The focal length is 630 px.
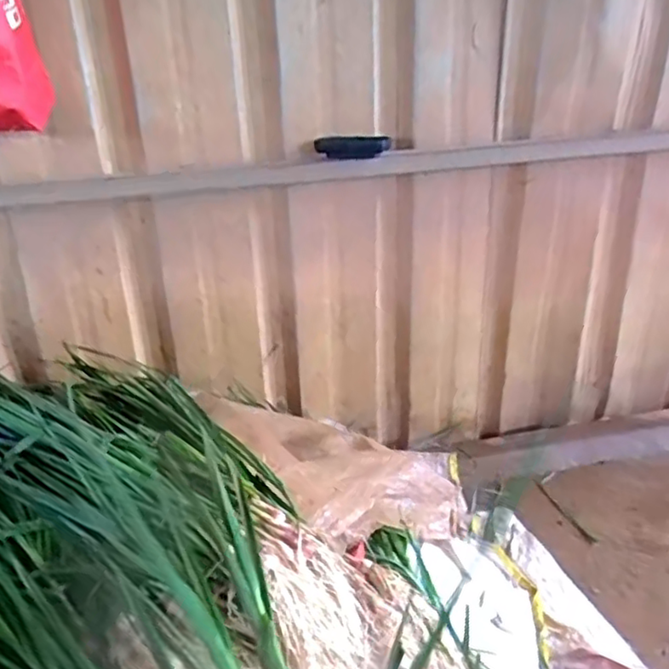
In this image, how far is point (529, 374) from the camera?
1337 millimetres

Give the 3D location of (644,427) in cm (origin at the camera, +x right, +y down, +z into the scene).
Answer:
(64.2, 19.3, 130.9)

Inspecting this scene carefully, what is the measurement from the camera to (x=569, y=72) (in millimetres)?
1048

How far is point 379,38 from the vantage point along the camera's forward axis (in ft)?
3.130

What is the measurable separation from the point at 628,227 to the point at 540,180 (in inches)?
9.93

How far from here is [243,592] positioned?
1.484 ft

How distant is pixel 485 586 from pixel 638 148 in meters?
0.760

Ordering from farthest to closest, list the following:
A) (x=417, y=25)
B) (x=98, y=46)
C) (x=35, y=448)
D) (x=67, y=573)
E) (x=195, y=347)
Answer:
(x=195, y=347) → (x=417, y=25) → (x=98, y=46) → (x=35, y=448) → (x=67, y=573)

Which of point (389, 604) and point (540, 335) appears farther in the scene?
point (540, 335)

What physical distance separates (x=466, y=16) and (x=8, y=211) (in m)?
0.742

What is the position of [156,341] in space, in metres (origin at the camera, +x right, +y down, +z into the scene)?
(-0.300, 0.012, 1.063)

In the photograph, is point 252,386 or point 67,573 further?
point 252,386

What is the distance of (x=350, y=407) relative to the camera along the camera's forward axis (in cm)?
119.4

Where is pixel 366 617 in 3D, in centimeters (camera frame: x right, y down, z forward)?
(2.7, 24.3, 54.2)

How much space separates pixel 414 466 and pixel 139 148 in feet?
1.997

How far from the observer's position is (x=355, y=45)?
3.087ft

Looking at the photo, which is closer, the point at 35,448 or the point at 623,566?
the point at 35,448

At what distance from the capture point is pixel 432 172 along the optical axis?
995 mm

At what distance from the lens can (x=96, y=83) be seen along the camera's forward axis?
35.20 inches

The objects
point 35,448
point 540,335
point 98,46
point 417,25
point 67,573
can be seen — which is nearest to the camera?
point 67,573

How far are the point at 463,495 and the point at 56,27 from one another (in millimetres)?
984

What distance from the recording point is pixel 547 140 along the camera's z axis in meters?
1.052

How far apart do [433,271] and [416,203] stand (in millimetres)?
148
